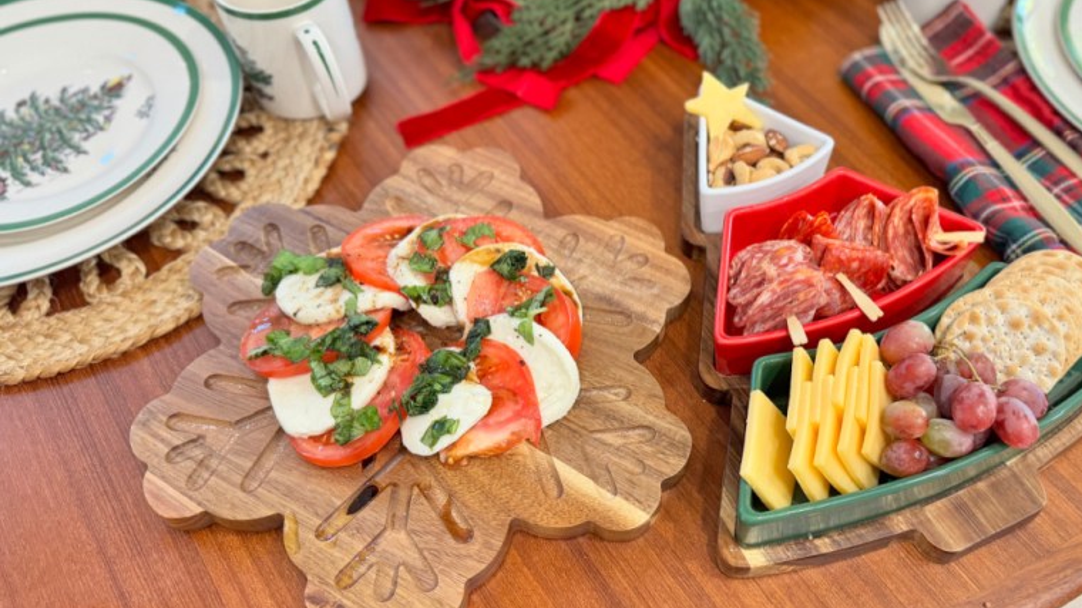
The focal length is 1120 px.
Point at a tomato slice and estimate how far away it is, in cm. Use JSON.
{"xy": [293, 329], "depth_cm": 58.1}
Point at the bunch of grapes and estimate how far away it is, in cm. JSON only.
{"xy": [948, 403], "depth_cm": 52.2}
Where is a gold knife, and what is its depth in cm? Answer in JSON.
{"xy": [994, 151], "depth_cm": 67.3}
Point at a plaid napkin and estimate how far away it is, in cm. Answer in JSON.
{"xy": [983, 170], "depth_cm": 65.8}
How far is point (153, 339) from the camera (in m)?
0.620
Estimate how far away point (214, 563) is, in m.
0.544
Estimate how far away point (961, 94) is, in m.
0.714
